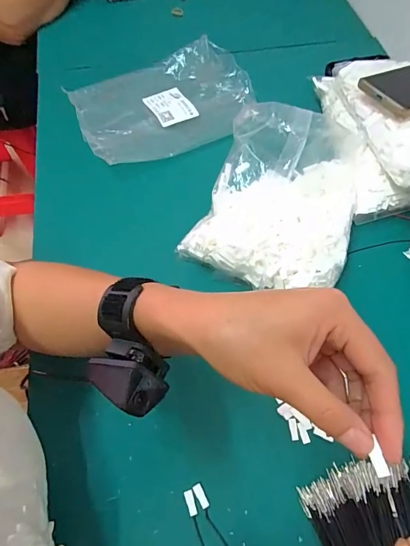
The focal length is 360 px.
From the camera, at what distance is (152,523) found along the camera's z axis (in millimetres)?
319

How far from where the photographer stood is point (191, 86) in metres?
0.57

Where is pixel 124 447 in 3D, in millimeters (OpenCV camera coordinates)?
(-73, 164, 348)

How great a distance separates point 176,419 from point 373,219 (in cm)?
33.1

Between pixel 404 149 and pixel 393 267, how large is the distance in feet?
0.45

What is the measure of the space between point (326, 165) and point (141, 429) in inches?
14.92

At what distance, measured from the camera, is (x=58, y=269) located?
319 millimetres

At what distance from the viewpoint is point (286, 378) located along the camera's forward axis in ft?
0.60

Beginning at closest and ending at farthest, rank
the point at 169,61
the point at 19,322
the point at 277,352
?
1. the point at 277,352
2. the point at 19,322
3. the point at 169,61

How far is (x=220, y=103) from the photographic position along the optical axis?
548 millimetres

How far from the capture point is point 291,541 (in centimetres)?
30.9

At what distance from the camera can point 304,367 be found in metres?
0.18

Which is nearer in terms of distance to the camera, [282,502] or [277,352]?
[277,352]

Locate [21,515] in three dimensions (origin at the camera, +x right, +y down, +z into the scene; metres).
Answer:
(-0.119, 0.160, 0.247)

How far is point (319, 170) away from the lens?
459 mm

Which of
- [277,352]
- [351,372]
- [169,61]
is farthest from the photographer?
[169,61]

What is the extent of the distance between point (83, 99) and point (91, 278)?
362mm

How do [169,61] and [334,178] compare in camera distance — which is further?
[169,61]

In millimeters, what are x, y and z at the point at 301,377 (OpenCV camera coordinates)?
(50, 53, 183)

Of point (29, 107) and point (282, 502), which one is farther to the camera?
point (29, 107)

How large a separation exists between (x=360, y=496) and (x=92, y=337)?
0.876ft

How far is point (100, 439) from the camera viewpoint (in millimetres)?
353

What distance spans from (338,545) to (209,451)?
13.0 centimetres
